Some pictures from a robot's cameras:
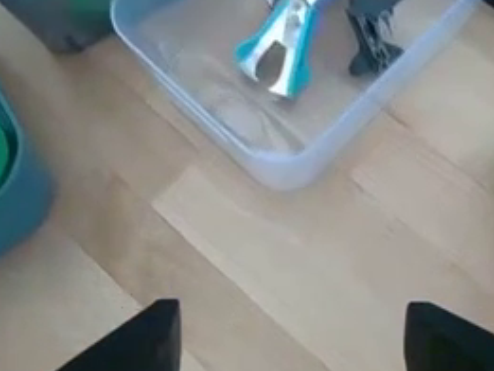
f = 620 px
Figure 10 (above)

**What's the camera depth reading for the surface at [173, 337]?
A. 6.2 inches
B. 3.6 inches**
B

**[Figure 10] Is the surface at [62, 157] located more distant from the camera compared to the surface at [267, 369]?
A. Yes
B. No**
A

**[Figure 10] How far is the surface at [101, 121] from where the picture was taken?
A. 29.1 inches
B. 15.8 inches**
B

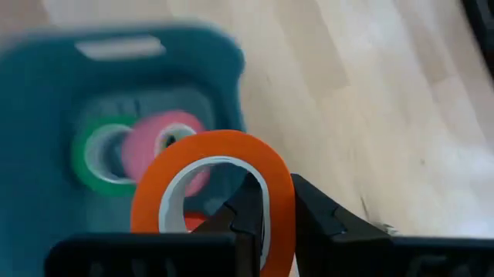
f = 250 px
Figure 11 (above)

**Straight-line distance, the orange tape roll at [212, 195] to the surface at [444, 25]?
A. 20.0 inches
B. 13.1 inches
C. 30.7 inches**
B

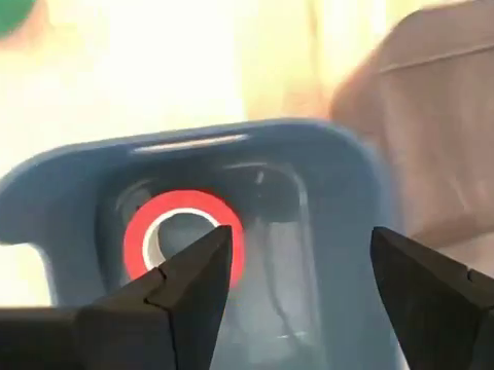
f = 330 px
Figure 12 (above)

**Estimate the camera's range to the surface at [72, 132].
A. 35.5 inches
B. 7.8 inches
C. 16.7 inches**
B

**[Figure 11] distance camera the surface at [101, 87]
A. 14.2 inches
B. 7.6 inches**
B

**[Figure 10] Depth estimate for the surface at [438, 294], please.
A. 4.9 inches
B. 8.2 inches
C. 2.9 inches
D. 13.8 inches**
D

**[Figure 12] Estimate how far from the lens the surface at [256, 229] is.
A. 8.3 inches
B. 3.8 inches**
A

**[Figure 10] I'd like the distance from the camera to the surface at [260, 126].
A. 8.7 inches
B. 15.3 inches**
B

